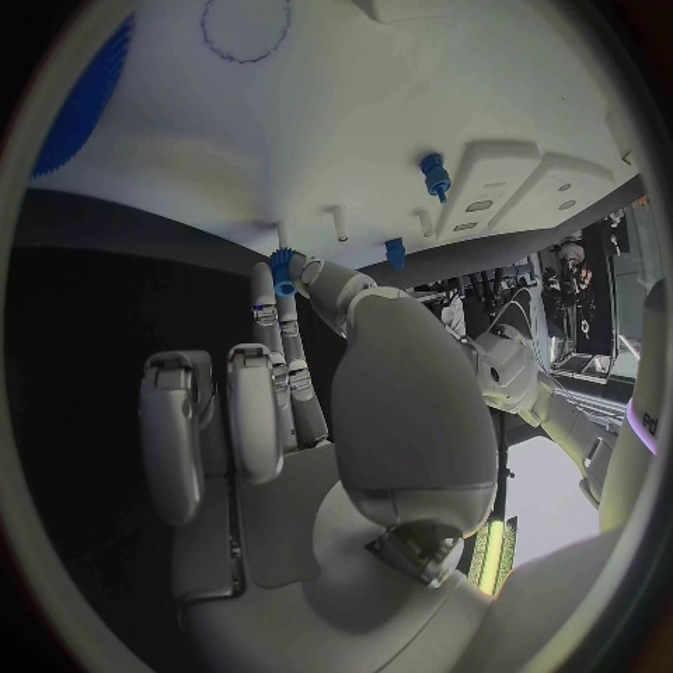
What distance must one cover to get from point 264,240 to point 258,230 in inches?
0.55

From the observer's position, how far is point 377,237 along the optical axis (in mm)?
171

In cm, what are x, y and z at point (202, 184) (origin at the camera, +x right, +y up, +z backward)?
(-6.0, 5.7, -6.6)

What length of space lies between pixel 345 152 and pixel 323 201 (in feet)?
0.115

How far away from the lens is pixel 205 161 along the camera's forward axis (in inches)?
2.19

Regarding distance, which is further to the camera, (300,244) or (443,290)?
(443,290)

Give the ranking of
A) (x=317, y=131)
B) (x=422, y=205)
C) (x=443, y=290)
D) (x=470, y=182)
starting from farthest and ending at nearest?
1. (x=443, y=290)
2. (x=422, y=205)
3. (x=470, y=182)
4. (x=317, y=131)

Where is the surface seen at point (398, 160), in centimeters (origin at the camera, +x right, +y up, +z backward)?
(3.6, 7.5, -8.1)

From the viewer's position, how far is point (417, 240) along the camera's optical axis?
0.190 metres

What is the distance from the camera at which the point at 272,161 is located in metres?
0.069

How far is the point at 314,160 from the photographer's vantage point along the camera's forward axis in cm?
7.5

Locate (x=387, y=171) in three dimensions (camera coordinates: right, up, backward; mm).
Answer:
(32, 74, -89)

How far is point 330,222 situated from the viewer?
0.131 m

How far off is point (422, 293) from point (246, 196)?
5.107 feet

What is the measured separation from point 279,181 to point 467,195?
12.4cm

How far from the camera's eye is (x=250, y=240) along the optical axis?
0.416 ft

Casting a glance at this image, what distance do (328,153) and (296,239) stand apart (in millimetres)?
77

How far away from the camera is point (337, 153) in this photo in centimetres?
7.3

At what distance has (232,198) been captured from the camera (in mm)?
82

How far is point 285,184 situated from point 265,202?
16mm

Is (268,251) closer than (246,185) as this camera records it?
No

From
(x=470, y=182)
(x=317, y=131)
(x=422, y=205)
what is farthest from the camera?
(x=422, y=205)
